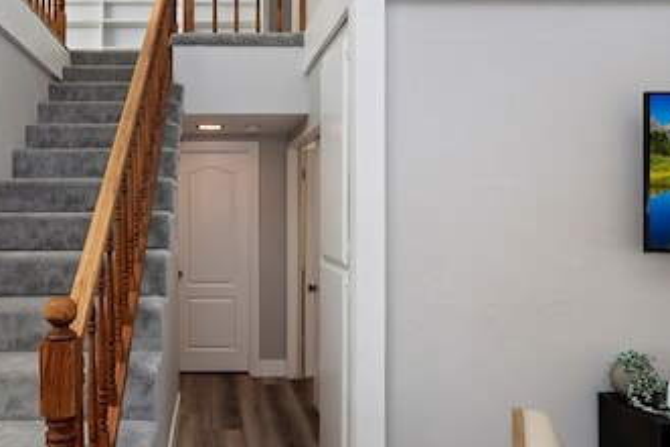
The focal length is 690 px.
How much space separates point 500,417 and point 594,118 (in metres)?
1.35

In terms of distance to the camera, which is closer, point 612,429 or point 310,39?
point 612,429

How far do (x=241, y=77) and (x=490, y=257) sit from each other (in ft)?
7.55

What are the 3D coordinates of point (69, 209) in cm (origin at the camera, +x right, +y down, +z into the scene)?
(-143, -7, 354)

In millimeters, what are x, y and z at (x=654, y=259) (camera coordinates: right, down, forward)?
(1332, 150, 3240)

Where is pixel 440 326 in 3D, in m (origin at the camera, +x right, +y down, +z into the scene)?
(0.43, 0.44, 3.11)

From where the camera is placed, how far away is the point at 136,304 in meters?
2.54

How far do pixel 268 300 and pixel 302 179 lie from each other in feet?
3.69

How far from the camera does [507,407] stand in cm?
317

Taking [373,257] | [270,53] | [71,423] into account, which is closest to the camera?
[71,423]

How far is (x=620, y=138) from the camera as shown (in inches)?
126

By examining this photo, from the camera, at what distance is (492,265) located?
3140 millimetres

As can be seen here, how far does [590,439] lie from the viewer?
3.24 m

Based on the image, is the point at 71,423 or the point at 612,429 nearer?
the point at 71,423

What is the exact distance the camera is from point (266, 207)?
5.99 meters

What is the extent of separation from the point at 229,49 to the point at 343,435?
8.81ft

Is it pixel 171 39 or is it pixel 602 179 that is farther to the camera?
pixel 171 39

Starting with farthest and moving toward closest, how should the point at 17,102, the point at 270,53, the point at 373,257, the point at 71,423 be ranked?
1. the point at 270,53
2. the point at 17,102
3. the point at 373,257
4. the point at 71,423

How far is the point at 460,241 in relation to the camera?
312 centimetres

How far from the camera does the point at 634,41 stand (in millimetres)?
3209

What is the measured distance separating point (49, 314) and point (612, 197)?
8.32 feet

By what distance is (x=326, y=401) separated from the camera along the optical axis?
381 centimetres

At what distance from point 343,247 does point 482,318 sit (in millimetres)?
670
